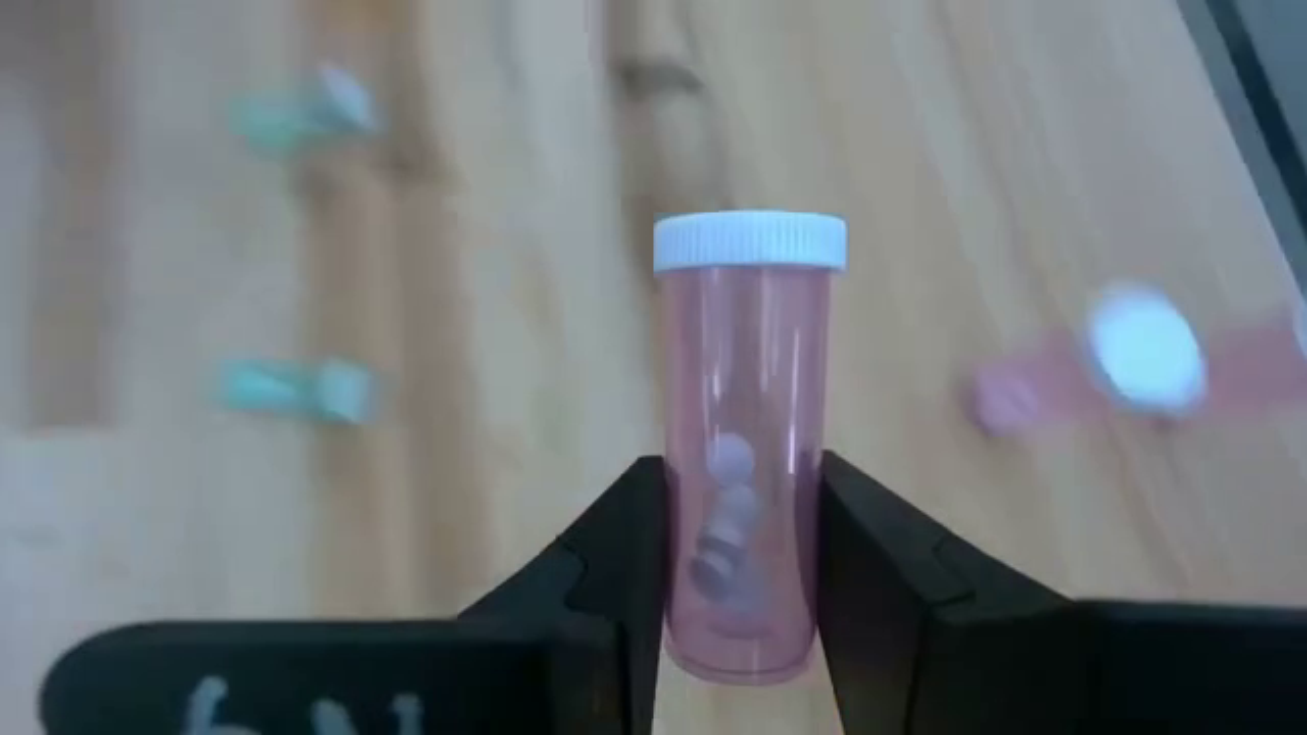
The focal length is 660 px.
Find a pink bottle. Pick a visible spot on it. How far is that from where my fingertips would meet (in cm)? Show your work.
Where the fingertips would meet: pixel (726, 484), depth ≈ 10.9 cm
Pink bottle: pixel (746, 264), depth ≈ 8.7 cm
Forward = object depth − fingertip depth = 8.7 − 10.9 = -2.2 cm
Right of the fingertips ≈ 0.0 cm
Down from the fingertips ≈ -3.3 cm
Distance = √(forward² + right² + down²) = √((-2.2)² + 0.0² + (-3.3)²) = 4.0 cm
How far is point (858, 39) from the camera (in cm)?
42.2
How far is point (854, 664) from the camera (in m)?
0.08
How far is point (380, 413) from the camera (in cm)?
33.5
